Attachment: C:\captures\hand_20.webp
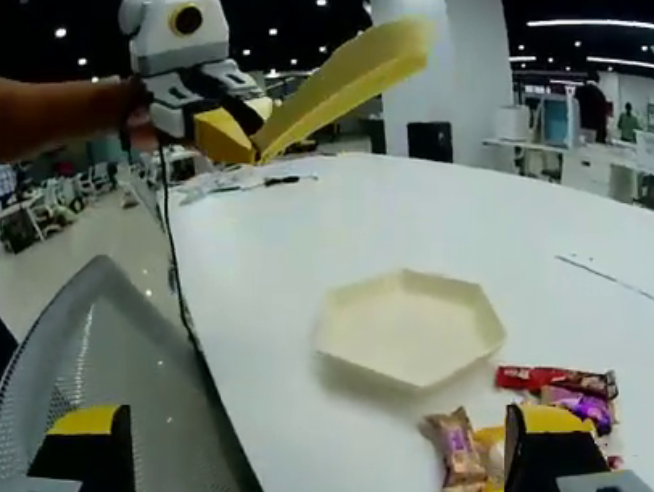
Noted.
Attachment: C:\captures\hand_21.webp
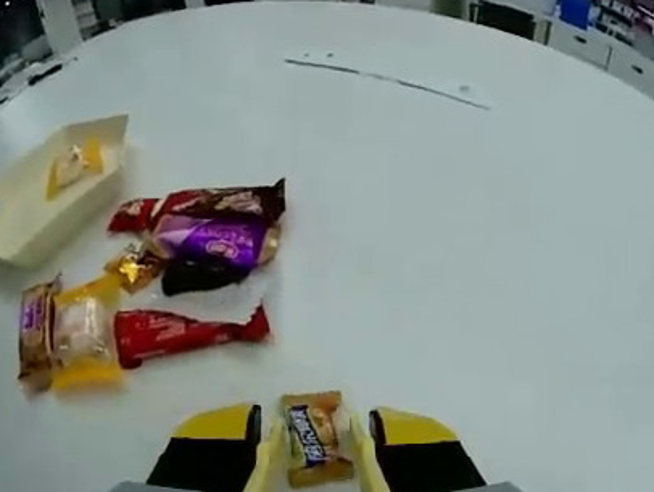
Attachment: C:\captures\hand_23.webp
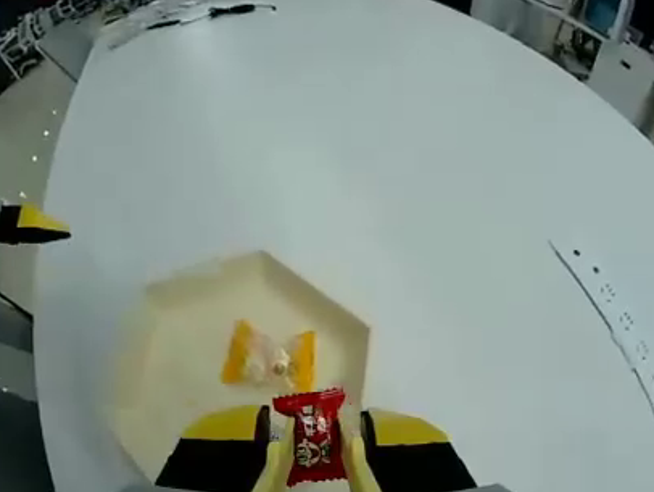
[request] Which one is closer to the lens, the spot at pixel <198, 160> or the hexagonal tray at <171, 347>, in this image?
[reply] the hexagonal tray at <171, 347>
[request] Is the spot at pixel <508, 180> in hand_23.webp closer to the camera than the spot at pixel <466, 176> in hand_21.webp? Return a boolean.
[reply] false
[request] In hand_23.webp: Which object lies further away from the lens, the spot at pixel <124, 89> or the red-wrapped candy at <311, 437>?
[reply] the spot at pixel <124, 89>
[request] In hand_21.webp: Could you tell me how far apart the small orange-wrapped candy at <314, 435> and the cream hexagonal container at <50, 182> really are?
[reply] 13.7 inches
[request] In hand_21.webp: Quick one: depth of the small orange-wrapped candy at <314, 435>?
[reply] 4.8 inches
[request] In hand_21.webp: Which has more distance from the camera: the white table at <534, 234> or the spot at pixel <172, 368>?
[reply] the white table at <534, 234>
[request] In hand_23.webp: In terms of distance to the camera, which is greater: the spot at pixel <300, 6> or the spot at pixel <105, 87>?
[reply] the spot at pixel <300, 6>
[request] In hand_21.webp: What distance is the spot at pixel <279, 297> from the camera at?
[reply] 7.3 inches
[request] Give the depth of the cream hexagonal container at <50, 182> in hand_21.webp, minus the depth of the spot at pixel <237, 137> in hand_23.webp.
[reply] -6.9 inches
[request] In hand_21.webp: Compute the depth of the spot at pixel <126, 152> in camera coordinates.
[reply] 12.0 inches
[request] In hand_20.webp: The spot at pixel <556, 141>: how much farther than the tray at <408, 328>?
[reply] 65.4 inches
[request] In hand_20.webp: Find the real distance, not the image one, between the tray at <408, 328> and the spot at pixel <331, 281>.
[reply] 6.8 inches
